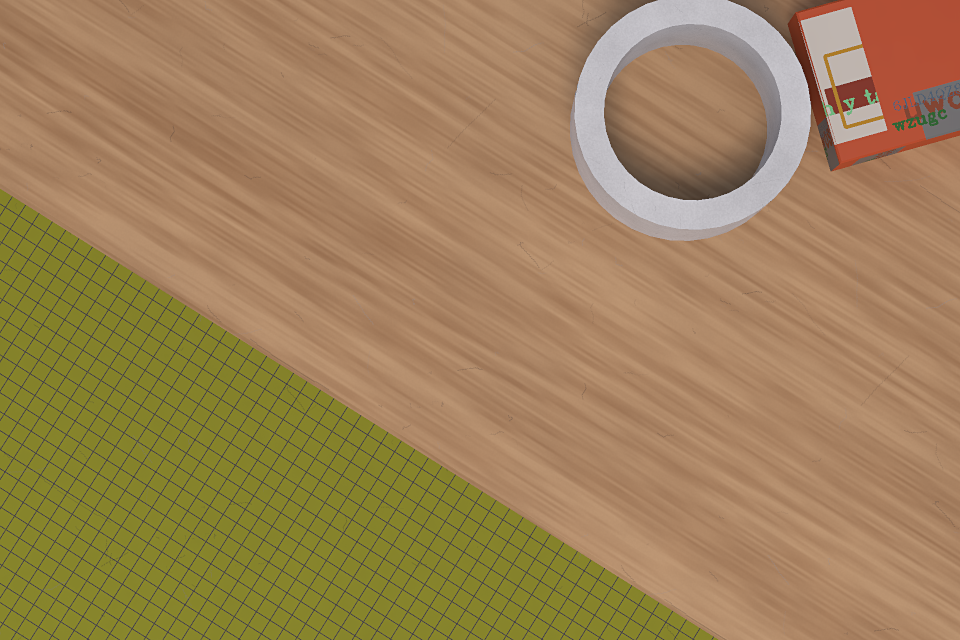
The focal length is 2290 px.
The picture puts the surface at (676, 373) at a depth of 102 cm.
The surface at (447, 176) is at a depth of 102 cm.
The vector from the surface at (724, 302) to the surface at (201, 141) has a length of 24 cm.
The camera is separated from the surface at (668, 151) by 102 cm.
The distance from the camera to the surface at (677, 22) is 98 cm.
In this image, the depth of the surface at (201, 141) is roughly 102 cm.
